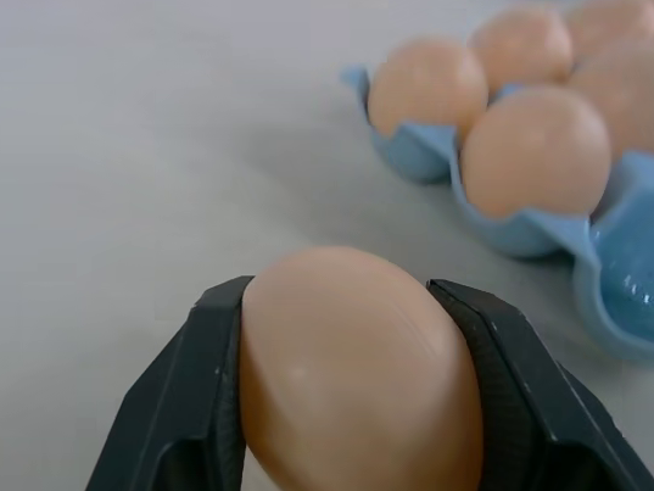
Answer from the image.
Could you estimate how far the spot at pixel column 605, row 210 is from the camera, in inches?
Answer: around 5.5in
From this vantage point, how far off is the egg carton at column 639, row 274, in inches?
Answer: around 5.3in
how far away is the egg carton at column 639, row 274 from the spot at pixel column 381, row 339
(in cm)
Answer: around 10.2cm
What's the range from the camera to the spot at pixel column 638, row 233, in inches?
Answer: around 5.4in
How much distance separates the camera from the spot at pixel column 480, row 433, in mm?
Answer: around 70mm
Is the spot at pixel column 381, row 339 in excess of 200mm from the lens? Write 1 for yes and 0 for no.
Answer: 0
